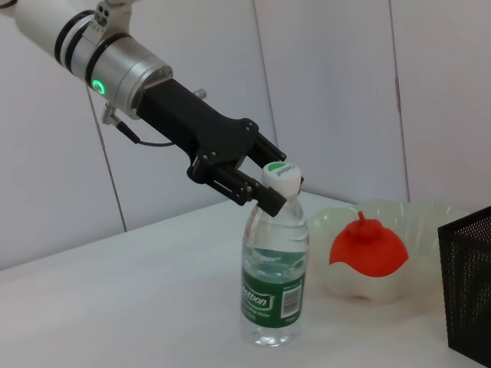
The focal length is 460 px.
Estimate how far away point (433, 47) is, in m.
0.58
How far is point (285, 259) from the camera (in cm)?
39.1
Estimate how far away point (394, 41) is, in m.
0.64
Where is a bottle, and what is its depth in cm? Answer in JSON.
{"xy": [275, 247], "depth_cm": 39.0}
